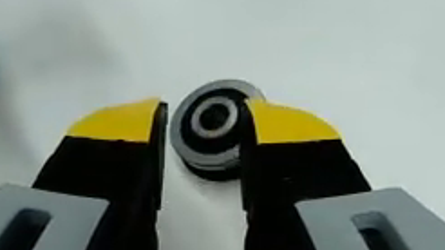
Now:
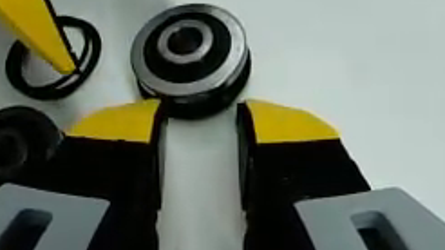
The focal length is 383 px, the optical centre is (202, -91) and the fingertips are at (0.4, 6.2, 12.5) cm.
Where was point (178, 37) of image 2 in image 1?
[208, 114]
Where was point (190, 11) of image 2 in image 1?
[216, 88]
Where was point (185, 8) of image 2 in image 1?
[211, 86]
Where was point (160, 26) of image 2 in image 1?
[191, 105]
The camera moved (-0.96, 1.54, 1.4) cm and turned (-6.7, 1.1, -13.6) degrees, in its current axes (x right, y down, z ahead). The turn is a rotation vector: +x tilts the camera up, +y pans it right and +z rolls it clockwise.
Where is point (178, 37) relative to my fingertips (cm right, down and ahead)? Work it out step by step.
Same point in image 1: (208, 114)
Lens distortion: too large to triangulate
Depth ≈ 13.1 cm
Right of the camera = (x − centre x) × depth / focal length = (178 − 202) × 13.1 / 383 = -0.8 cm
Down from the camera = (y − centre y) × depth / focal length = (37 − (-91)) × 13.1 / 383 = 4.4 cm
Offset = (right, down, depth) − fingertips = (-0.8, 4.4, 13.1) − (0.4, 6.2, 12.5) = (-1.2, -1.8, 0.6) cm
Would the fingertips close on that exact spot? maybe
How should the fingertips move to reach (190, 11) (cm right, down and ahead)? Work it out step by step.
Same point in image 1: (216, 88)
Lens distortion: too large to triangulate
Depth ≈ 14.1 cm
Right of the camera = (x − centre x) × depth / focal length = (190 − 202) × 14.1 / 383 = -0.4 cm
Down from the camera = (y − centre y) × depth / focal length = (11 − (-91)) × 14.1 / 383 = 3.8 cm
Offset = (right, down, depth) − fingertips = (-0.4, 3.8, 14.1) − (0.4, 6.2, 12.5) = (-0.8, -2.4, 1.6) cm
Would the fingertips close on that exact spot? no
